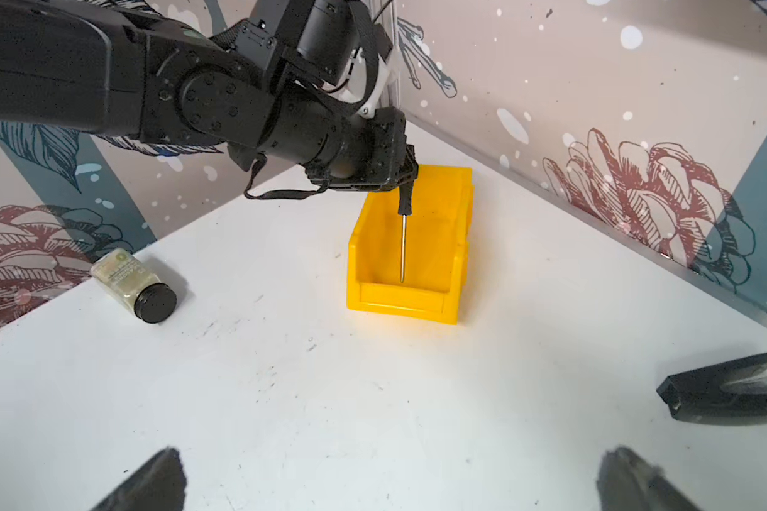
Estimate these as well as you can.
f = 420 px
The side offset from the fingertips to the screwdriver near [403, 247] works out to 1.7 cm to the right.
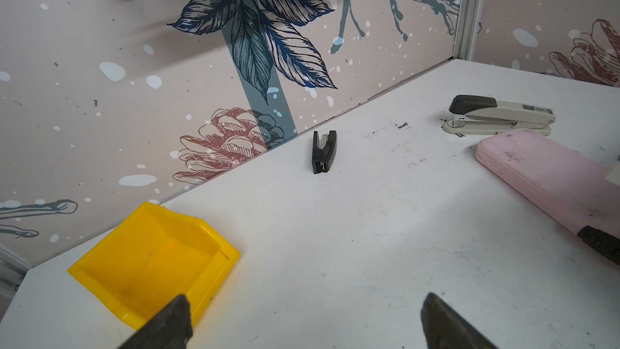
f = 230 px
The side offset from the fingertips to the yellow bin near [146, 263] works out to 25.2 cm to the left.
